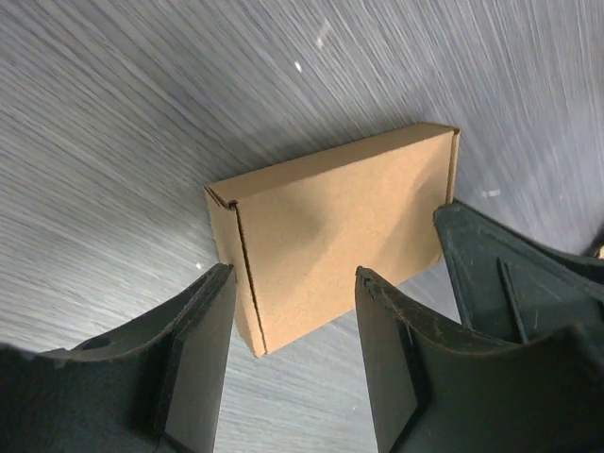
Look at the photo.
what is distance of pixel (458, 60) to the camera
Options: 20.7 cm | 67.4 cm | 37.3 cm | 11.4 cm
20.7 cm

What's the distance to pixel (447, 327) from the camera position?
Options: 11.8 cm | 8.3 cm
8.3 cm

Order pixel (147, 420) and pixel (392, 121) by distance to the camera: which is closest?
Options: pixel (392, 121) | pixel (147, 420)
pixel (147, 420)

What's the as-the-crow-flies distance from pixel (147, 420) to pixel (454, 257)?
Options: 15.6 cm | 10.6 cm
15.6 cm

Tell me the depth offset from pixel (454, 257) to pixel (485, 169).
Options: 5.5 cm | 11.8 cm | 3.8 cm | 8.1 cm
8.1 cm

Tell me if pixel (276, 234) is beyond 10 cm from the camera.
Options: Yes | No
Yes

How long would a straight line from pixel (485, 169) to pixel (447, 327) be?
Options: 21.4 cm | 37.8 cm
21.4 cm

